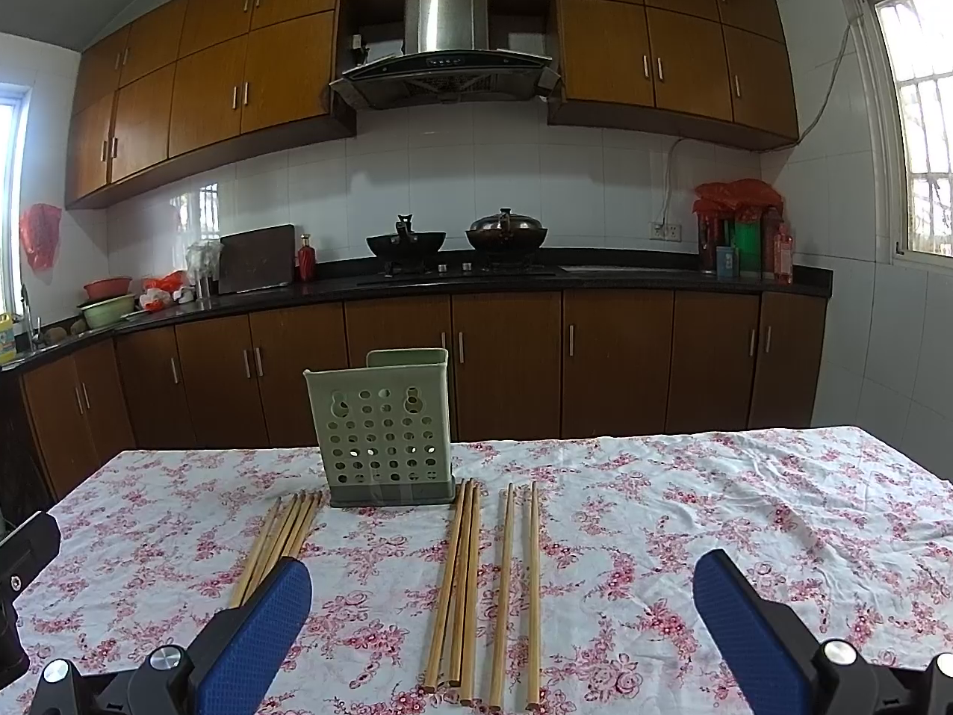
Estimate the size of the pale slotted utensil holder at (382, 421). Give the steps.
True span ≈ 15.1 cm
Edges: (375, 351), (384, 505)
Span in pixels = √((384 - 375)² + (505 - 351)²) = 154 px
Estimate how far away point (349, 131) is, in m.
1.627
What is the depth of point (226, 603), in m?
0.290
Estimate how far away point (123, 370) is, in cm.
146.1
